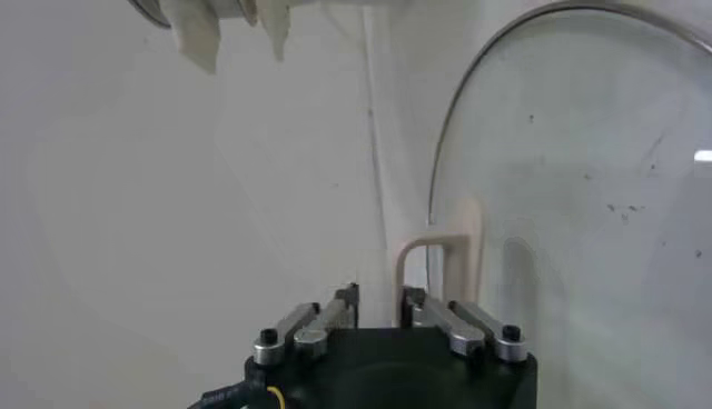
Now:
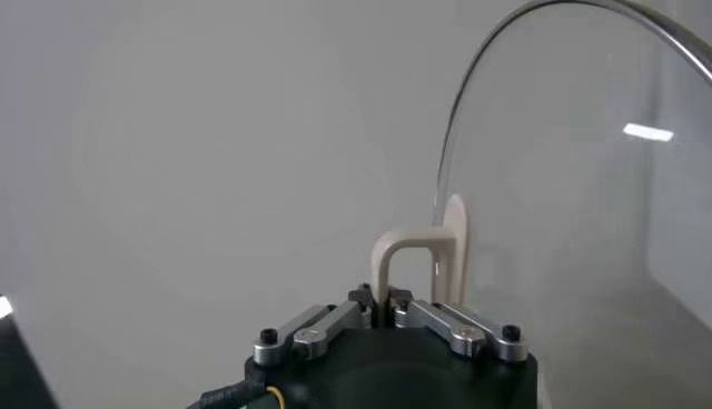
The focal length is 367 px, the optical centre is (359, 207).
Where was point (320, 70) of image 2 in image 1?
[46, 125]
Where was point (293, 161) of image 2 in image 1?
[14, 227]
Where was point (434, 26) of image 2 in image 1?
[175, 89]
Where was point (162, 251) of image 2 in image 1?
out of view
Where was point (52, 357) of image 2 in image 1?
out of view
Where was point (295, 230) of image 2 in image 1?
[22, 310]
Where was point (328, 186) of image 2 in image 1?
[66, 254]
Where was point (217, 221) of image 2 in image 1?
out of view
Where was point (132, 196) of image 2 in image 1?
out of view
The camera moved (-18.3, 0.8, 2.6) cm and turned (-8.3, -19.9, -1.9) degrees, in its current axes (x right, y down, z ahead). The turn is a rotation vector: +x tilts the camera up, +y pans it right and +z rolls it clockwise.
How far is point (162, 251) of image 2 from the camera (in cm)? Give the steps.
Same point in image 1: out of view, so can't triangulate
Depth by eye ≈ 79.0 cm
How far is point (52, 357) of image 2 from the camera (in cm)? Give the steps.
Same point in image 1: out of view, so can't triangulate
Depth by eye ≈ 100.2 cm
